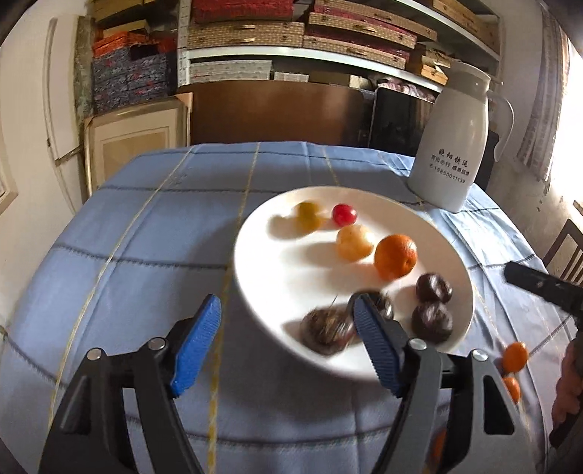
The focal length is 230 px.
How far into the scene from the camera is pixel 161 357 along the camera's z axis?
2.48 inches

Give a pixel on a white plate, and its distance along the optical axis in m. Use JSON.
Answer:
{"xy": [275, 263], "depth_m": 0.234}

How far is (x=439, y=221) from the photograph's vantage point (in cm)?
34.9

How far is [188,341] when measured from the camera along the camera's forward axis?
7.5 cm

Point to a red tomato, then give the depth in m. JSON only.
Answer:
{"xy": [344, 214], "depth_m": 0.282}

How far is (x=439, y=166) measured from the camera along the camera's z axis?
35.4 centimetres

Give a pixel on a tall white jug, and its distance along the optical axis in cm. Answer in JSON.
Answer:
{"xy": [452, 142], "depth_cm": 31.9}

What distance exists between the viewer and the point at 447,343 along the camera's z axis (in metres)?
0.15

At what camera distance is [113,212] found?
0.937 ft

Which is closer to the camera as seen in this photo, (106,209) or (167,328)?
(167,328)

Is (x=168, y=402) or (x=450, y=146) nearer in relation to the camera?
(x=168, y=402)

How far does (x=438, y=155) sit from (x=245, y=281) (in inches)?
15.58

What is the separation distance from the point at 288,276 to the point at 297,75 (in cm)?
108.3

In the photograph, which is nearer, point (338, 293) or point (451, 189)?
point (338, 293)

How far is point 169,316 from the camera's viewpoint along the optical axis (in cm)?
18.2

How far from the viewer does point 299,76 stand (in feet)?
3.06

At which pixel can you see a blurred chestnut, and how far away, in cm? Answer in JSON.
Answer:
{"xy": [326, 331], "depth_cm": 15.2}

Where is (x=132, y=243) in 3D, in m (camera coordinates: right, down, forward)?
(-0.202, 0.008, 0.244)

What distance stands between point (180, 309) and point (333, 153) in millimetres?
477

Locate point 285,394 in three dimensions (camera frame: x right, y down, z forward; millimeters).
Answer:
(-4, 117, 144)

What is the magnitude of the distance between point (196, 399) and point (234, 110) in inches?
43.29

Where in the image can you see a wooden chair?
(569, 252)

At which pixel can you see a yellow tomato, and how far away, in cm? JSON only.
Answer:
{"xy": [308, 216], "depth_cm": 27.0}
